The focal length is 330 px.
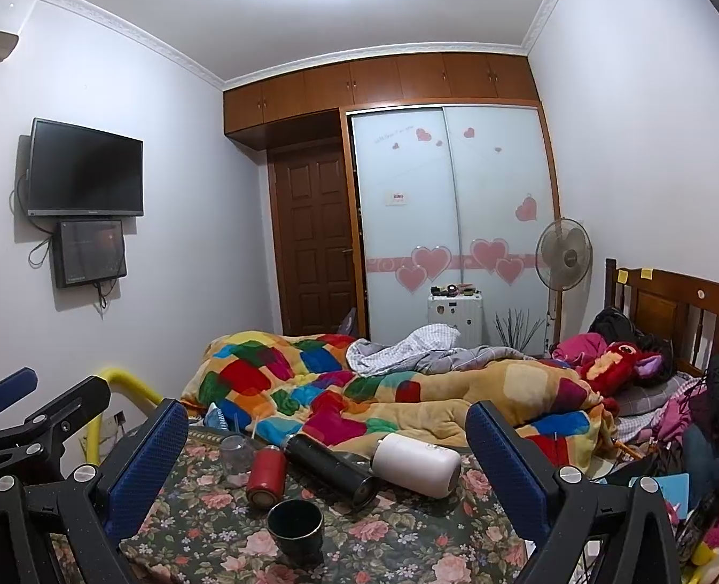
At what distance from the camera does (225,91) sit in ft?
7.751

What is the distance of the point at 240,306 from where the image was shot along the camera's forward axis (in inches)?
103.80

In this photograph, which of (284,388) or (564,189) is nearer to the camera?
(284,388)

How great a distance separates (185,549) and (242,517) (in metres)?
0.115

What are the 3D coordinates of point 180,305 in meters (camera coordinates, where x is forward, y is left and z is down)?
(1.869, 1.121, 0.075)

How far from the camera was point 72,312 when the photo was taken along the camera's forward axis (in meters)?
1.049

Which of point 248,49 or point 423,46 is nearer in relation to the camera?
point 248,49

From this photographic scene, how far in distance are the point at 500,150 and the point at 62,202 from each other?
2.651 metres

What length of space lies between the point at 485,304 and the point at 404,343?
124.1cm

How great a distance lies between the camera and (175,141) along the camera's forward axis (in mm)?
1800

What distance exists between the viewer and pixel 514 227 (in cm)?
218.8

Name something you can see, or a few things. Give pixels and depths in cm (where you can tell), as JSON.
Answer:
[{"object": "white flask", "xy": [417, 463], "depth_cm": 45.3}, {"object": "black flask", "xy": [331, 468], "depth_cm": 47.5}, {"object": "clear glass", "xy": [236, 455]}, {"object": "red can", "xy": [266, 475], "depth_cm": 45.9}]

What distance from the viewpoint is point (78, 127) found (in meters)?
0.961

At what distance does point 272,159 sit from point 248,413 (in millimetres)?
2805

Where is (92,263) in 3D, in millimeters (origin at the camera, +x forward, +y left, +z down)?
(1117, 1177, -150)

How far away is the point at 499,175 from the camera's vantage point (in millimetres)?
2157

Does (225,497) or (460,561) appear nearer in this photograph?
(460,561)

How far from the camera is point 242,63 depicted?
206.0cm
